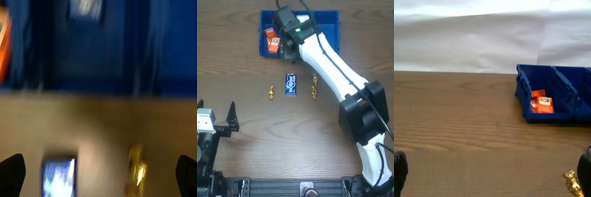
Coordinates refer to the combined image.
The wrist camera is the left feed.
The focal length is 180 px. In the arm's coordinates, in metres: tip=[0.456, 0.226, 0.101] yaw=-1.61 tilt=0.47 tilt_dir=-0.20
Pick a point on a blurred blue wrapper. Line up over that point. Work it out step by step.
Blurred blue wrapper: pixel (86, 8)
Spot straight below the gripper: (94, 122)
Gap right in the image ≈ -0.013 m
Gap up in the image ≈ 0.128 m
Image right, in the arm's axes = (cos(yaw), sin(yaw)) = (cos(-1.61), sin(-1.61)) = (-0.039, -0.999)
Image up, in the arm's axes = (-sin(yaw), cos(yaw)) = (0.999, -0.039)
Move = gap right * image right + gap up * image up = -0.013 * (-0.039, -0.999) + 0.128 * (0.999, -0.039) = (0.128, 0.008) m
Goal = tip + move = (0.456, 0.226) + (0.128, 0.008) = (0.584, 0.234) m
Distance to move = sqrt(0.128^2 + 0.008^2) = 0.128 m
Lined up already (within 0.02 m)? 0.128 >= 0.02, so no
